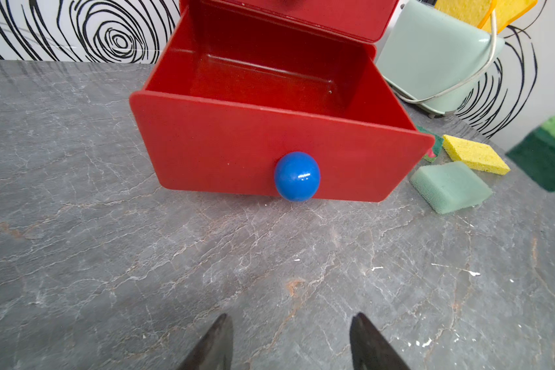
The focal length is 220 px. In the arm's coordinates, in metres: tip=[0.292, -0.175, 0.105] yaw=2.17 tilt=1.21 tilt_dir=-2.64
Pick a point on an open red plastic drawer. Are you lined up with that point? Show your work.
Open red plastic drawer: pixel (284, 143)
Where the gripper would land if it went straight down: (257, 359)
Offset right in the picture ≈ -0.010 m, ignoring height (the point only appears right of the landing spot because of the viewpoint)
Offset up in the picture ≈ 0.088 m
Picture right, in the arm's axes = (cos(yaw), sin(yaw)) = (cos(2.17), sin(2.17)) = (-0.564, 0.826)
Picture up, in the arm's axes = (-sin(yaw), cos(yaw)) = (-0.826, -0.564)
Move = offset right × picture right + offset up × picture up = -0.010 × (-0.564, 0.826) + 0.088 × (-0.826, -0.564) = (-0.067, -0.058) m
Target = tip + move = (0.292, -0.175) + (-0.067, -0.058) = (0.225, -0.233) m
Distance to move = √((-0.067)² + (-0.058)²) = 0.089 m
Lined up (within 0.02 m)? 0.089 ≥ 0.02, so no
